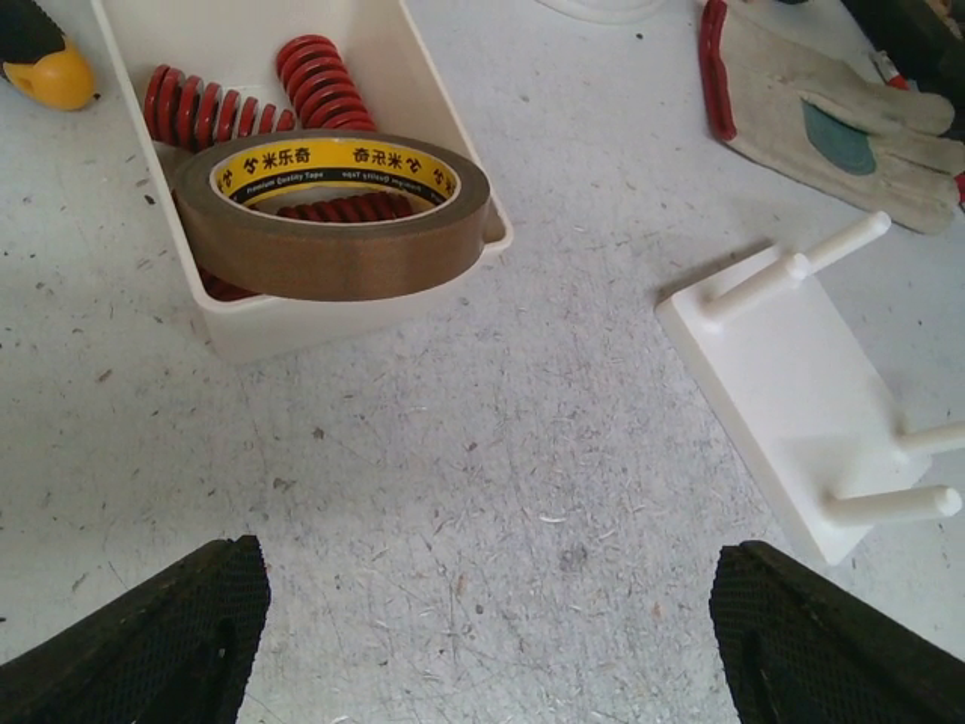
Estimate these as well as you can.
Q1. Which one is closer to the fingertips here, the red spring seen at (x=189, y=113) or the white tray seen at (x=226, y=41)?
A1. the red spring

Q2. Approach-axis distance from fingertips to the screwdriver, please. Roughly is fine.
A2. 17 cm

Q3. Where do I need to move, side to side and up and down, to be pointing at the screwdriver? Roughly is fine.
A3. 17 cm to the left; 8 cm up

